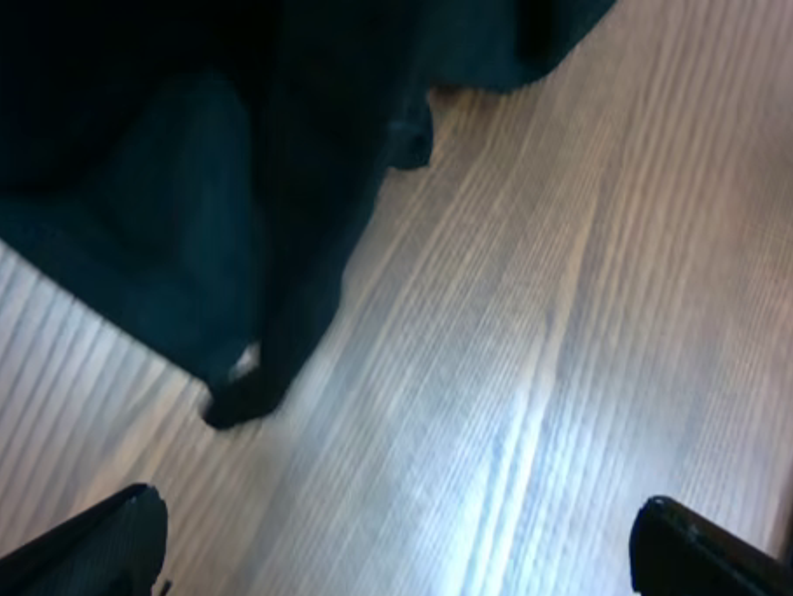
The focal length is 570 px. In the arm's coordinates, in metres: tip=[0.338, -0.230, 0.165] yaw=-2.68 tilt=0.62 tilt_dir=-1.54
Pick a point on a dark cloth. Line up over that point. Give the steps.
Dark cloth: at (166, 137)
Where the gripper would land: (292, 424)
Gap right in the picture ≈ -0.059 m
Gap up in the picture ≈ 0.124 m
Picture right, in the arm's axes = (cos(yaw), sin(yaw)) = (cos(-2.68), sin(-2.68)) = (-0.895, -0.445)
Picture up, in the arm's axes = (-sin(yaw), cos(yaw)) = (0.445, -0.895)
Move = gap right · picture right + gap up · picture up = -0.059 · (-0.895, -0.445) + 0.124 · (0.445, -0.895) = (0.108, -0.085) m
Target = tip + move = (0.338, -0.230) + (0.108, -0.085) = (0.446, -0.315) m
Distance to move = √(0.108² + (-0.085)²) = 0.137 m
Lined up already (within 0.02 m)? 0.137 ≥ 0.02, so no
